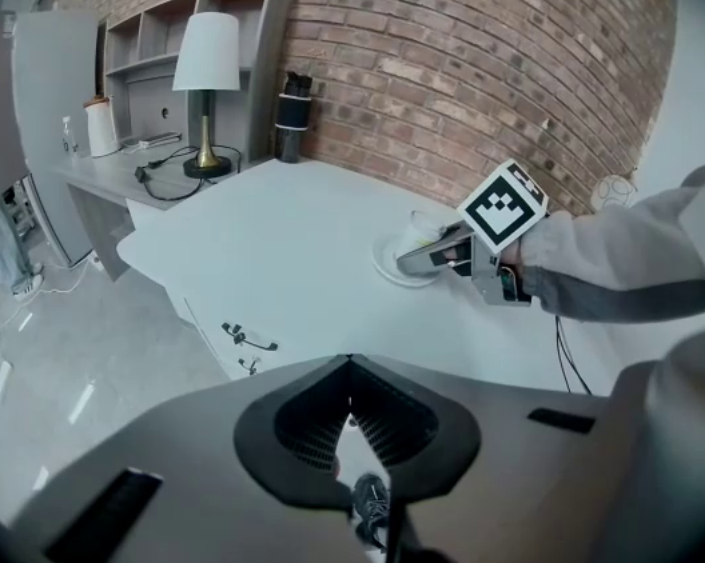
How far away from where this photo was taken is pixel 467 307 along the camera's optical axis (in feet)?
0.953

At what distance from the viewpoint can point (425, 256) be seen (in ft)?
0.829

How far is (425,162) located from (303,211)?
1.449ft

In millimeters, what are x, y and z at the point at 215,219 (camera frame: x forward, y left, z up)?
(275, 221, 96)

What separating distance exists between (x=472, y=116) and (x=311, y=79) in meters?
0.463

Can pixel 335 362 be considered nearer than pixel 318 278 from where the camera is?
Yes

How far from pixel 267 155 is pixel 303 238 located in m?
0.488

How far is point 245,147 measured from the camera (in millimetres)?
469

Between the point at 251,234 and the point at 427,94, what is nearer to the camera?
the point at 251,234

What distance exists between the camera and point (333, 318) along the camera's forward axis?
0.221 meters

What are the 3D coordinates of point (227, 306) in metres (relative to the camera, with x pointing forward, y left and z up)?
(0.193, 0.132, -0.028)

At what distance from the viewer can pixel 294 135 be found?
1.494ft

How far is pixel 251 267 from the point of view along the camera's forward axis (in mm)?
235

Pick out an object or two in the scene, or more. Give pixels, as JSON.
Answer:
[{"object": "shoe", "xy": [373, 510]}]

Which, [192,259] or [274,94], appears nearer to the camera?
[192,259]

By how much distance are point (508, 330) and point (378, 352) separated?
0.235m

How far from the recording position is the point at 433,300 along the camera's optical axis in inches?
11.04

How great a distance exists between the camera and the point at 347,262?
289 mm
